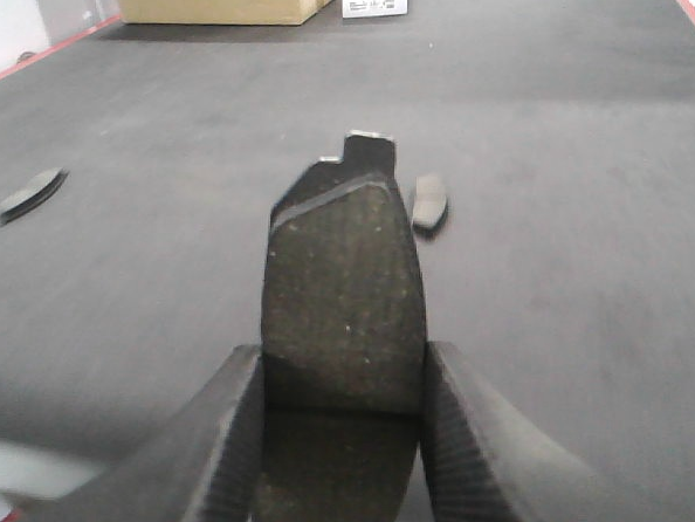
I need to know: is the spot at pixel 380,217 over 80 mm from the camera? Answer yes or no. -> yes
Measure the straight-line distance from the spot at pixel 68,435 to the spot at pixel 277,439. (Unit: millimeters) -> 400
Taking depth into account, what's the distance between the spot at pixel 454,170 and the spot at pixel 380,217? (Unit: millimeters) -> 578
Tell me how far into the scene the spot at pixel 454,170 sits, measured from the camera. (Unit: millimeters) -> 673
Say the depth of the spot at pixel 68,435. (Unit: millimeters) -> 452
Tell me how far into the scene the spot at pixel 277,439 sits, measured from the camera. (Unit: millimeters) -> 120
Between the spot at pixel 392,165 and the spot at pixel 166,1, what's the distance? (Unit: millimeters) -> 1346
